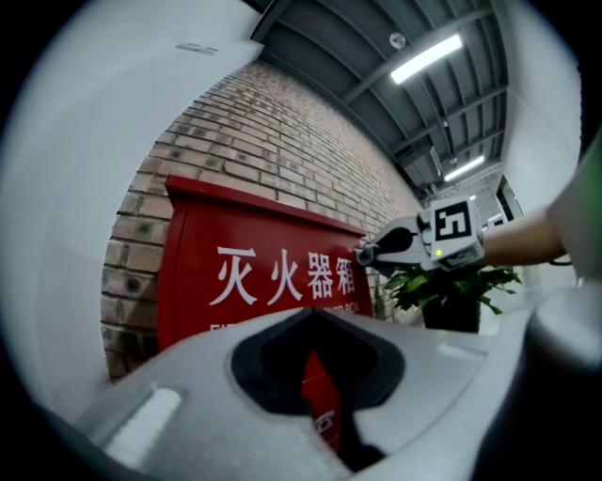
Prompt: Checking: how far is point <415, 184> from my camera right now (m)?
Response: 2.772 m

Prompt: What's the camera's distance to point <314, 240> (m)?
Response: 0.221 m

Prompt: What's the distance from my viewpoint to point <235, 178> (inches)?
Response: 14.9 in

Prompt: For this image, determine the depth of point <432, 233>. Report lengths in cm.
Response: 15.7 cm

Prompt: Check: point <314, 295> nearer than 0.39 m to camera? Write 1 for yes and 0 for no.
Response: 1

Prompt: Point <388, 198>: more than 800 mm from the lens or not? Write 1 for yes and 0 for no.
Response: 1

